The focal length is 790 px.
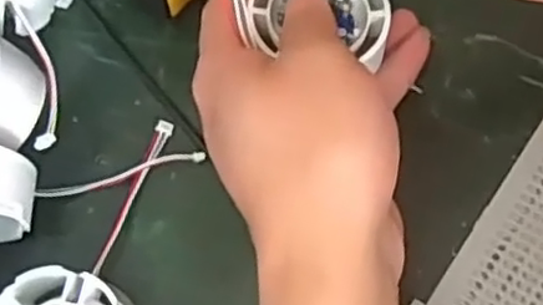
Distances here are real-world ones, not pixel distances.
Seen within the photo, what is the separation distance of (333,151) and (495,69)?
0.419 feet

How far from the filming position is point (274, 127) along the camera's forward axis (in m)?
0.234

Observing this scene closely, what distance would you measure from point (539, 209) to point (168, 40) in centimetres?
16.8

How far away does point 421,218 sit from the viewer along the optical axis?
0.301m

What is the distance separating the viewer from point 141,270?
1.008 ft

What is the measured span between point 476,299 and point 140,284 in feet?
0.421

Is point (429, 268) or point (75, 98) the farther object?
point (75, 98)

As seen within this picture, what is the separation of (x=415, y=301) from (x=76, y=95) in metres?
0.163

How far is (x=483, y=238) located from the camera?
29.8 cm

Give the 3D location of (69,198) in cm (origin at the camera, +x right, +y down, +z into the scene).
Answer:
(-8.0, 1.8, 31.5)

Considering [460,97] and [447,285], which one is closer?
[447,285]

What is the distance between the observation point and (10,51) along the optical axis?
1.023 feet

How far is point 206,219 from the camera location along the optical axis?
31.8 cm

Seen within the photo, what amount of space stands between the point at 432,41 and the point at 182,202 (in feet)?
0.407

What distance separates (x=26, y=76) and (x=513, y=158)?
19.1 centimetres

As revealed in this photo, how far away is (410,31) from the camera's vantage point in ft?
1.061

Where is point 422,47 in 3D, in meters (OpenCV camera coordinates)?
(0.061, -0.042, 0.321)

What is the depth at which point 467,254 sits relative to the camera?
29.6 cm

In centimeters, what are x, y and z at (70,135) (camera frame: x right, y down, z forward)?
(-8.2, -0.7, 32.8)

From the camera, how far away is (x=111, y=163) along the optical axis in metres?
0.320
